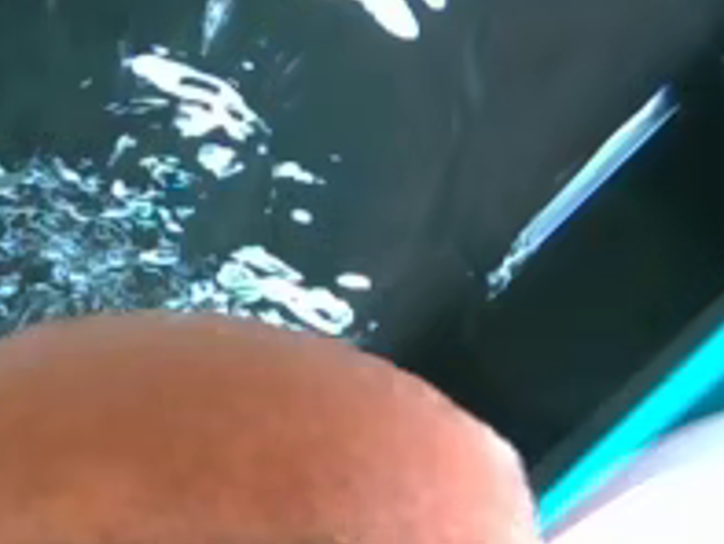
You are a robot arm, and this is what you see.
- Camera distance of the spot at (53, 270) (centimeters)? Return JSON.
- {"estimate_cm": 20.8}
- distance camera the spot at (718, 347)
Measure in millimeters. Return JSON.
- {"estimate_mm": 197}
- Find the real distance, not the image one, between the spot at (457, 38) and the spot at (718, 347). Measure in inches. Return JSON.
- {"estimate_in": 2.5}
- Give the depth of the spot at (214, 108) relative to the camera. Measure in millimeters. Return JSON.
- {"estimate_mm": 200}
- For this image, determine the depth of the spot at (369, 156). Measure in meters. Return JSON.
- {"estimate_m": 0.212}
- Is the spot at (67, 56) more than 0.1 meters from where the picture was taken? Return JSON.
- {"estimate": true}
